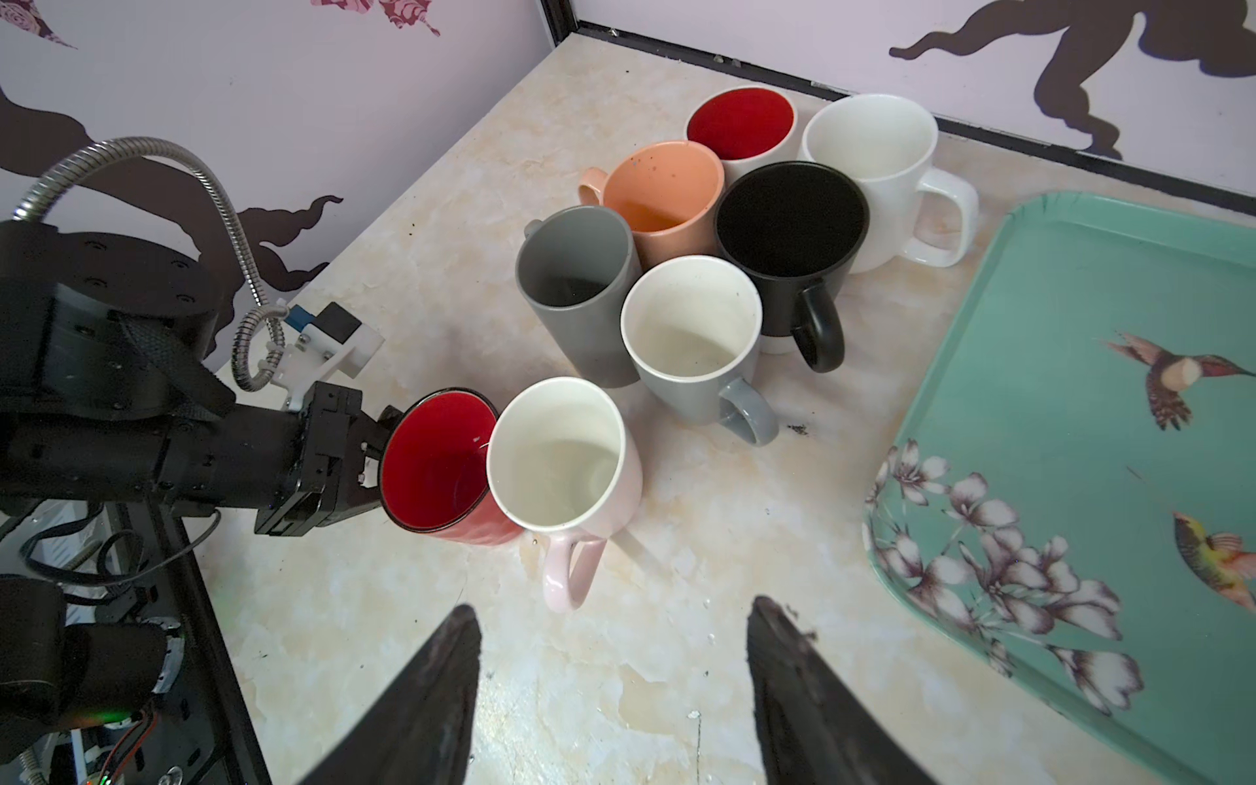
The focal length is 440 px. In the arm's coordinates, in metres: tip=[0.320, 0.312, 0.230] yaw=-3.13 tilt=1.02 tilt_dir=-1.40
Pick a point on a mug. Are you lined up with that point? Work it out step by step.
Mug: at (870, 135)
Going straight down, the gripper lands at: (693, 641)
Error right in the image ≈ 0.163 m
Error up in the image ≈ 0.291 m
Image right, in the arm's axes = (cos(yaw), sin(yaw)) = (cos(-3.13), sin(-3.13)) = (-1.000, -0.012)
Image up, in the arm's axes = (-sin(yaw), cos(yaw)) = (0.012, -1.000)
Move = error right * image right + error up * image up = 0.163 * (-1.000, -0.012) + 0.291 * (0.012, -1.000) = (-0.160, -0.293) m
Target = tip + move = (0.320, 0.312) + (-0.160, -0.293) = (0.160, 0.019) m
Distance to move = sqrt((-0.160)^2 + (-0.293)^2) = 0.334 m
Lined up (within 0.02 m)? 0.334 >= 0.02, so no
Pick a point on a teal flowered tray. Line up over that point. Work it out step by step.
Teal flowered tray: at (1062, 521)
Going straight down, the gripper lands at: (693, 641)
Error right in the image ≈ 0.214 m
Error up in the image ≈ 0.053 m
Image right, in the arm's axes = (cos(yaw), sin(yaw)) = (cos(-3.13), sin(-3.13)) = (-1.000, -0.012)
Image up, in the arm's axes = (-sin(yaw), cos(yaw)) = (0.012, -1.000)
Move = error right * image right + error up * image up = 0.214 * (-1.000, -0.012) + 0.053 * (0.012, -1.000) = (-0.213, -0.056) m
Target = tip + move = (0.320, 0.312) + (-0.213, -0.056) = (0.107, 0.256) m
Distance to move = sqrt((-0.213)^2 + (-0.056)^2) = 0.220 m
Lined up to begin with (within 0.02 m)? 0.220 >= 0.02, so no
